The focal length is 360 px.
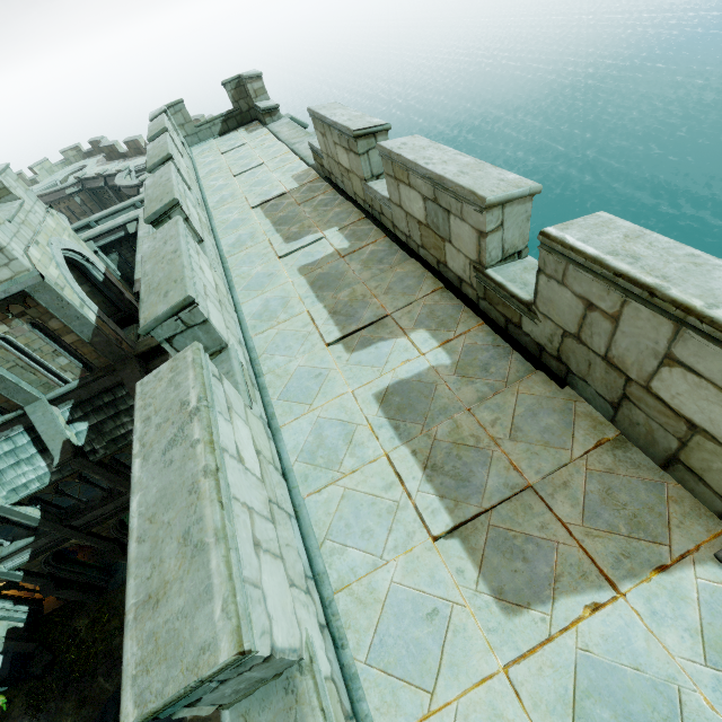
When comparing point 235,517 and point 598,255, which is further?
point 598,255

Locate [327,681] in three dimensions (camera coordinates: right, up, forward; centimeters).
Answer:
(-20, -192, 216)

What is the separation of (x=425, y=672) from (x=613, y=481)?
6.42 ft

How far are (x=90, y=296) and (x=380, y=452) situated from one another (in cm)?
1549

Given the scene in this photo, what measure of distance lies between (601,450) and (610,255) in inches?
62.3

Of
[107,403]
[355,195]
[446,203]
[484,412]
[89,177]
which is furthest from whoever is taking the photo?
[89,177]

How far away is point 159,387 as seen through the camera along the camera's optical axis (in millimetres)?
2852

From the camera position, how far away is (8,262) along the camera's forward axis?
31.5 feet

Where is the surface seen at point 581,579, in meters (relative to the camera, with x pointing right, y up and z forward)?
(1.53, -1.51, 2.50)

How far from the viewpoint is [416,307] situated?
4.67 m

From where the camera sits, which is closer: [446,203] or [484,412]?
[484,412]

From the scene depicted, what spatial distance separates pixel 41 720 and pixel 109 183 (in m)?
38.8

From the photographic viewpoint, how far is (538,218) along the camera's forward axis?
48.8 meters

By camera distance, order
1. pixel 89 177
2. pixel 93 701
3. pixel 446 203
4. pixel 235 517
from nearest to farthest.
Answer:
pixel 235 517, pixel 446 203, pixel 93 701, pixel 89 177

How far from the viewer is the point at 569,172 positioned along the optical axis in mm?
53875

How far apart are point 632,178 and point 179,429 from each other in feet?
212

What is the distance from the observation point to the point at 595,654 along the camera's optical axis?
2.24m

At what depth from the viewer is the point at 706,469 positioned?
7.92 feet

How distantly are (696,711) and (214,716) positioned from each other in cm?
671

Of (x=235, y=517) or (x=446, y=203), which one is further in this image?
(x=446, y=203)

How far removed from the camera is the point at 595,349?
284 centimetres

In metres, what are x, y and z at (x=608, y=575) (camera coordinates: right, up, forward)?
(1.69, -1.47, 2.46)

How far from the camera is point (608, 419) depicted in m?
3.10
